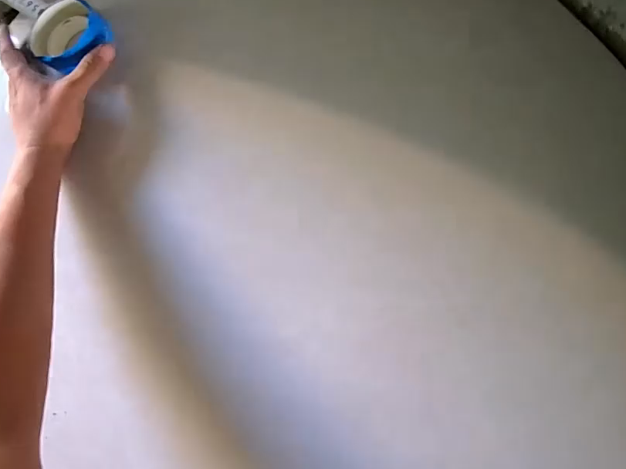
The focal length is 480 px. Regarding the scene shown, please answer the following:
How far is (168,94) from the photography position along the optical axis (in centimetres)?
40.2

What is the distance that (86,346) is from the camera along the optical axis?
0.40m

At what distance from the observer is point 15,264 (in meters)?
0.29

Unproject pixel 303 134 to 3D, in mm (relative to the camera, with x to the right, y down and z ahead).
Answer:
(-5, -80, 380)

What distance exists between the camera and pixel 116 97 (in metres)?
0.41

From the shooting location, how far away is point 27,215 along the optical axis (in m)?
0.32

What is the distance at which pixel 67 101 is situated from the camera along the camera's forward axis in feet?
1.22

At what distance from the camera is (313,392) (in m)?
0.37

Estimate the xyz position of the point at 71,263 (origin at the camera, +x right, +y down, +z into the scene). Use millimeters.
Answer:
(-226, 22, 407)

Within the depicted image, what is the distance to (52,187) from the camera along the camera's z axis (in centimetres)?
35.9

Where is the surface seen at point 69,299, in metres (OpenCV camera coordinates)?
(-0.228, 0.057, 0.402)

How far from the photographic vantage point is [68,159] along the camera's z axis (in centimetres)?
41.7
